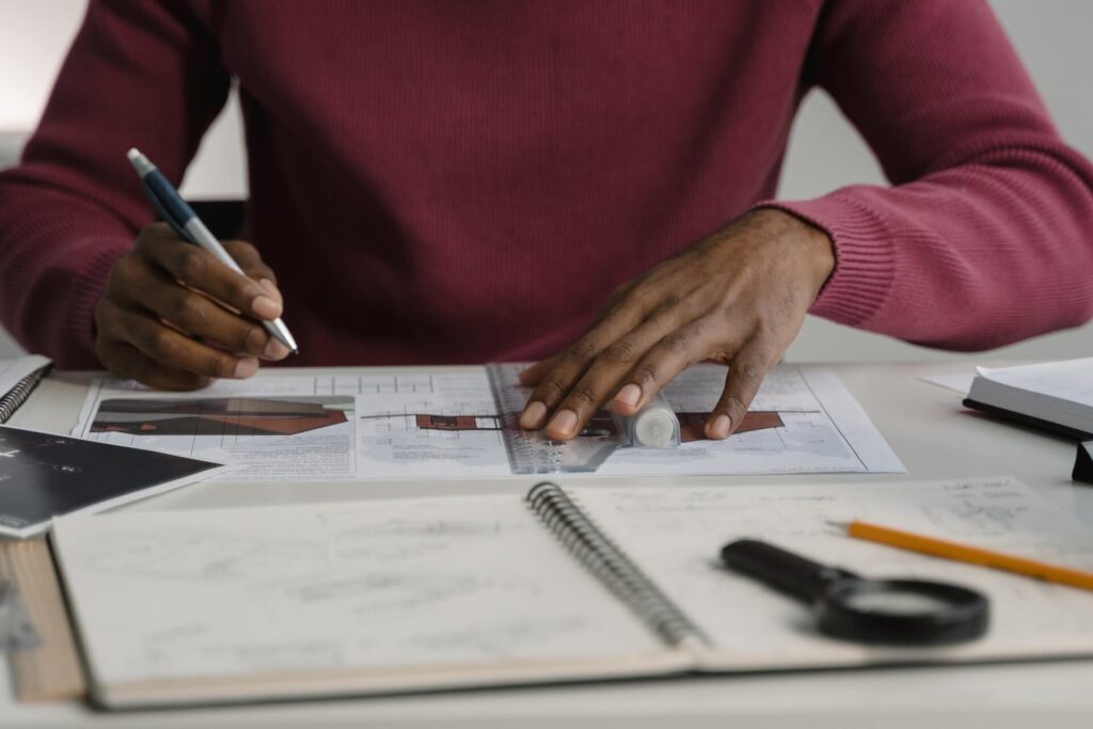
Comparing the magnifying glass and the architectural blueprint, the more distant object is the architectural blueprint.
Of the notebook page seen at column 334, row 590 and the silver and black pen, the camera is farther from the silver and black pen.
The transparent ruler seen at column 579, row 446 is at a depth of 36.4 inches.
From where the picture was taken, the surface at column 300, row 613 is about 27.8 inches away.
